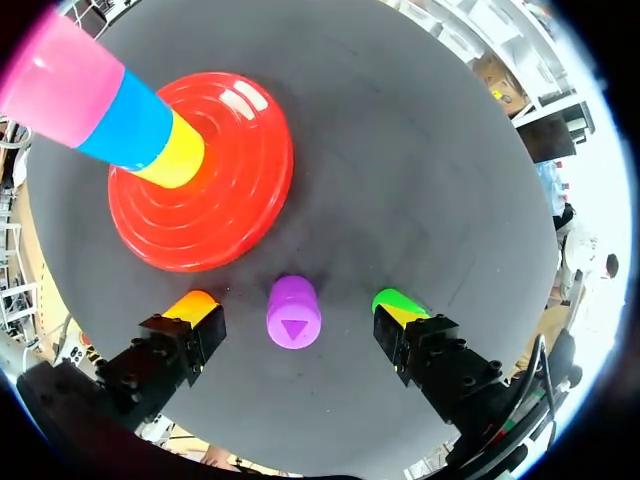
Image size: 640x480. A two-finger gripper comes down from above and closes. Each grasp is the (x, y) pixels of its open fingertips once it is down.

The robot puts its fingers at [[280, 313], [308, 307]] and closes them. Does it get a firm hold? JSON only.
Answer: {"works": false, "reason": "too_narrow"}

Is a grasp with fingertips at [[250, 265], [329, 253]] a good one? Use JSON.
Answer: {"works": false, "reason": "misses"}

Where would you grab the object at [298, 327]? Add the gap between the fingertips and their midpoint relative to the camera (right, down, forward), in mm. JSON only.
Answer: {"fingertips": [[254, 306], [330, 303]], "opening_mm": 52, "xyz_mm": [-10, 49, 138]}

